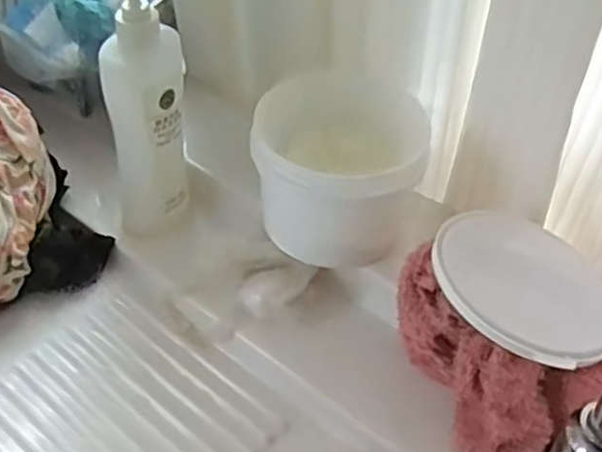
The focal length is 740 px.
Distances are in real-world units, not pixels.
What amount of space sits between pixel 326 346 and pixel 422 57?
8.52 inches

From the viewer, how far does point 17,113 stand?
0.59 metres

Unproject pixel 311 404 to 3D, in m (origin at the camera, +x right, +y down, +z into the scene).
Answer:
(0.006, 0.127, 0.527)

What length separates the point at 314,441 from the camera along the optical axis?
1.688ft

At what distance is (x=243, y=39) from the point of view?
64.2 cm

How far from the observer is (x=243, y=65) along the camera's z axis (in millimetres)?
663

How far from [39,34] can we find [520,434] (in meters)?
0.51

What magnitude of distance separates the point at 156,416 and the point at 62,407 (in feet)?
0.23

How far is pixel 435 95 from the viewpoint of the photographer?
1.774 feet

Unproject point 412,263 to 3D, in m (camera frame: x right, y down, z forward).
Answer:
(0.073, 0.025, 0.502)

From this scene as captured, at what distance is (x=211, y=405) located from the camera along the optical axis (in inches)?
21.39

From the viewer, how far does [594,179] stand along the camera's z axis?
0.57m

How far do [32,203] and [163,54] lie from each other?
15.9 centimetres

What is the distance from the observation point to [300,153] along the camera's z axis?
1.944 feet

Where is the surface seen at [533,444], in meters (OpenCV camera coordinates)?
(0.143, 0.136, 0.475)

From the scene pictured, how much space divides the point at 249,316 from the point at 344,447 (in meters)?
0.11

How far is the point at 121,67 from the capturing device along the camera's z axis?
51.4 centimetres
